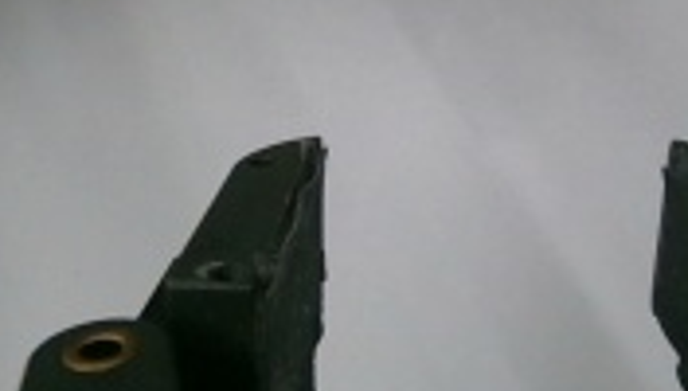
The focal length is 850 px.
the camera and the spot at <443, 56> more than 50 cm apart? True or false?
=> False.
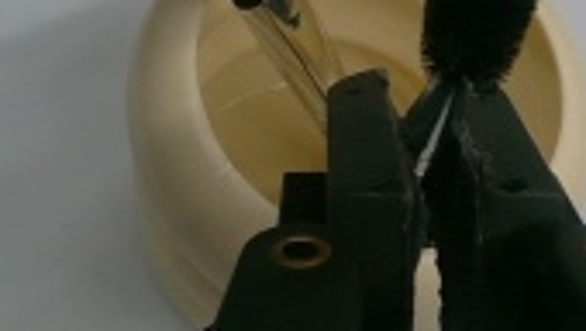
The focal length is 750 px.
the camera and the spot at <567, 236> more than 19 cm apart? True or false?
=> False.
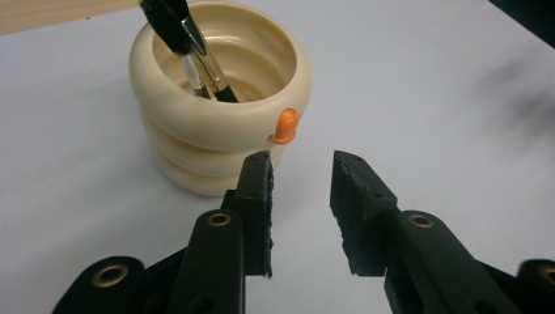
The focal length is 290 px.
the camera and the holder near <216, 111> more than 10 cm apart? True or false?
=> True.
